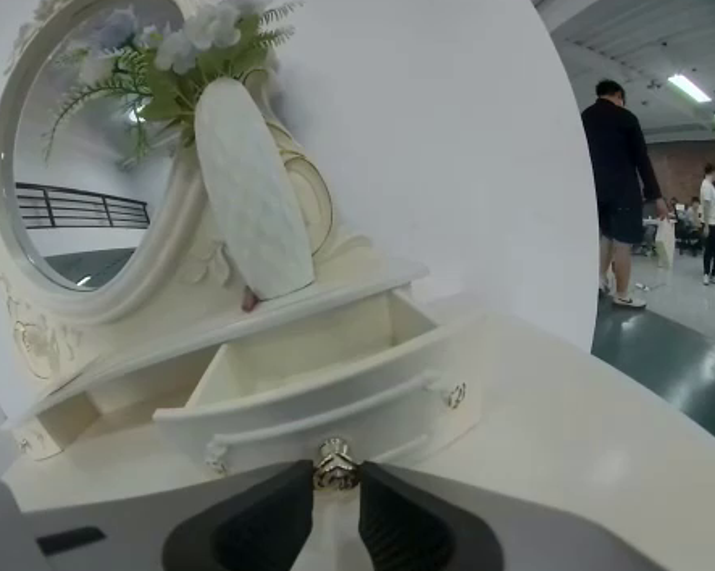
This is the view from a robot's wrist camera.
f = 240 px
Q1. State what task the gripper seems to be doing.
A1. Opening or closing a drawer

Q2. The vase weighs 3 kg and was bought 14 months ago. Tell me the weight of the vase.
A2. The vase weighs 3 kg.

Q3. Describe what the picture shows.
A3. A gripper holds the knob of an open drawer on a cream dressing table with an oval mirror and a vase of flowers, while people are visible in a large room to the right.

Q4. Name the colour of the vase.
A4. White

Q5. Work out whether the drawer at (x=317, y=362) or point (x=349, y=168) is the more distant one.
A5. point (x=349, y=168)

